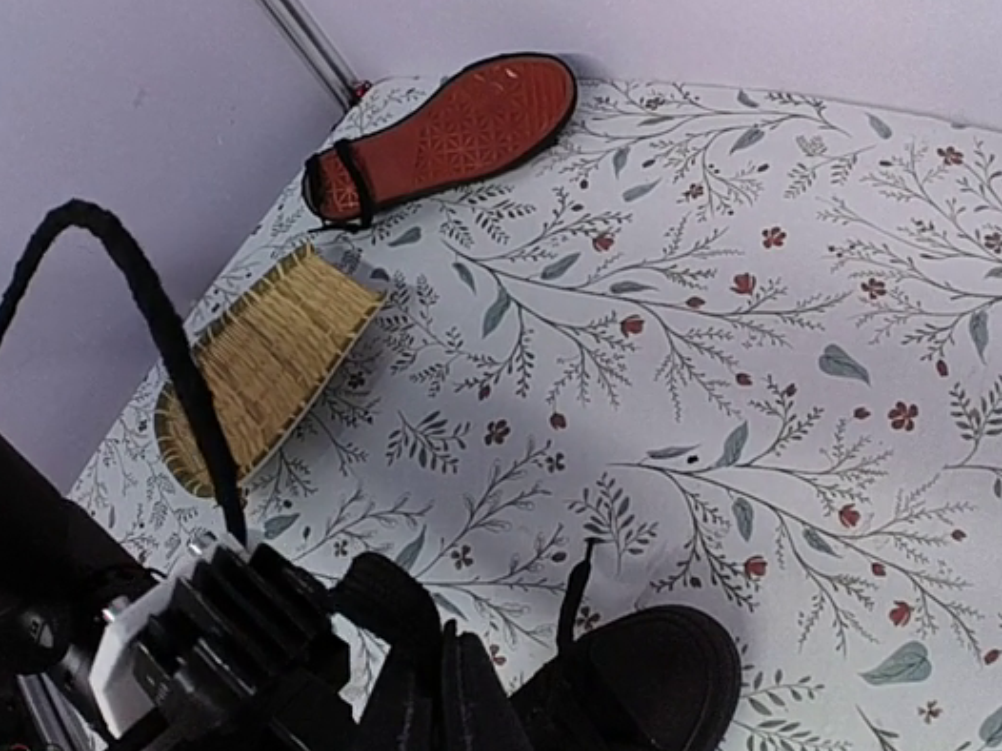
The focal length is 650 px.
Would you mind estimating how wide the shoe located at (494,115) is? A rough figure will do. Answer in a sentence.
A gripper closing on the shoe located at (494,115) needs an opening of about 7 centimetres.
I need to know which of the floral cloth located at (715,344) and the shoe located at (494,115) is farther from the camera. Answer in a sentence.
Of the floral cloth located at (715,344) and the shoe located at (494,115), the one with the larger depth is the shoe.
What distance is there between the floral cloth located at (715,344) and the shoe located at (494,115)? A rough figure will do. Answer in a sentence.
The straight-line distance between the floral cloth located at (715,344) and the shoe located at (494,115) is 26 centimetres.
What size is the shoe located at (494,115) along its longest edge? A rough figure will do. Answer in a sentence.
The longest side of the shoe located at (494,115) is approximately 24 centimetres.
